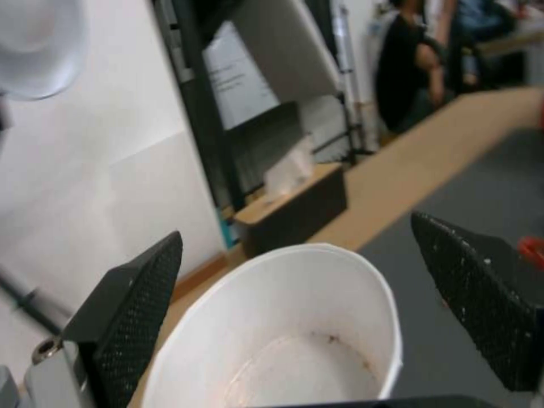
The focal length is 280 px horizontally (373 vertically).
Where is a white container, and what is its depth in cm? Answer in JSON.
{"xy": [297, 327], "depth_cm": 34.3}
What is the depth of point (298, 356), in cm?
33.0
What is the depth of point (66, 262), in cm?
51.0
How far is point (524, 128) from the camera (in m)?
0.591
